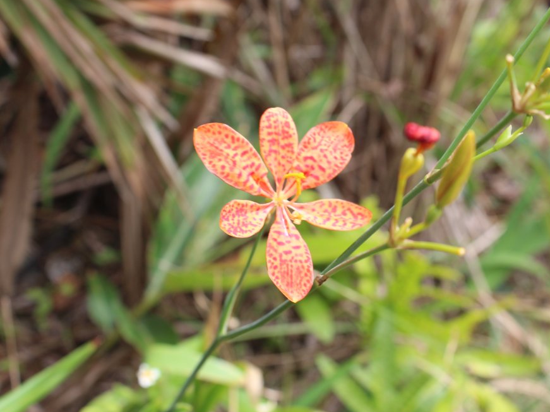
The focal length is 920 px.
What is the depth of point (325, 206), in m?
0.277
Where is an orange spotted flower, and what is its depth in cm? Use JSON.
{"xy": [286, 192], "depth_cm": 28.9}
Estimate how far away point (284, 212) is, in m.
0.284
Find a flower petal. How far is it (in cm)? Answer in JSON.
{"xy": [289, 259], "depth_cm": 26.1}
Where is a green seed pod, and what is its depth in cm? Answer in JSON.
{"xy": [456, 171], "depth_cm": 24.7}
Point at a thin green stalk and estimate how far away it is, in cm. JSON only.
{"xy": [235, 291], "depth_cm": 28.5}
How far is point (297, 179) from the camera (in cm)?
28.2
